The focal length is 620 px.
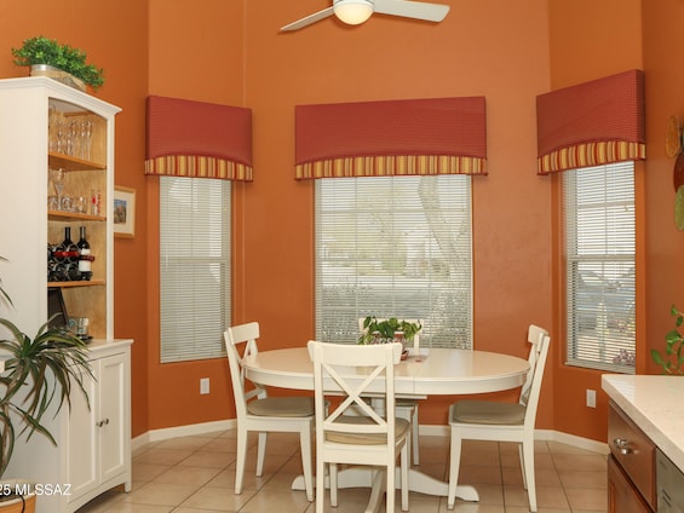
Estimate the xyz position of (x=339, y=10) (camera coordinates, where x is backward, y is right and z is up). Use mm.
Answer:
(-2987, -11, 1187)

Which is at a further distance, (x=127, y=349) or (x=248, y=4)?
(x=248, y=4)

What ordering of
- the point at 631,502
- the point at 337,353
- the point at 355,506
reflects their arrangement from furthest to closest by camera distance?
the point at 355,506 > the point at 337,353 > the point at 631,502

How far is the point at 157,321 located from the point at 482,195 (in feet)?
8.42

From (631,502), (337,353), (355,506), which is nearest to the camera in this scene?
(631,502)

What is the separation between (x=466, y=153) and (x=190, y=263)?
222cm

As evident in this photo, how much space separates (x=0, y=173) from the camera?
9.92 feet

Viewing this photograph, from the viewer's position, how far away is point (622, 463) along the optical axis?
1648 millimetres

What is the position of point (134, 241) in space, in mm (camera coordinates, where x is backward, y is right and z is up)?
(-4355, -1443, 105)

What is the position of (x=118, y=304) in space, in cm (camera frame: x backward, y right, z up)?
(-416, -149, -32)

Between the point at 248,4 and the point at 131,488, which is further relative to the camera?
the point at 248,4

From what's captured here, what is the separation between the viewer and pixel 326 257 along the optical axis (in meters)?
4.90

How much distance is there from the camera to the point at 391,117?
183 inches

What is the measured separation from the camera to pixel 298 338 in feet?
16.0

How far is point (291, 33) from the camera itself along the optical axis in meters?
4.92

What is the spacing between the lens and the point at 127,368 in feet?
11.5

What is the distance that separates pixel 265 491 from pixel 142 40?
3.18m

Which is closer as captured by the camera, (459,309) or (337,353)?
(337,353)

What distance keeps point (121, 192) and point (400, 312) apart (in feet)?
7.20

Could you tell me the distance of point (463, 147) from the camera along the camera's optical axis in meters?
4.53

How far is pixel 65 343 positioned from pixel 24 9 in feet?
6.09

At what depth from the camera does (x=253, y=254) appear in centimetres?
494

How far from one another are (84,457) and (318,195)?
101 inches
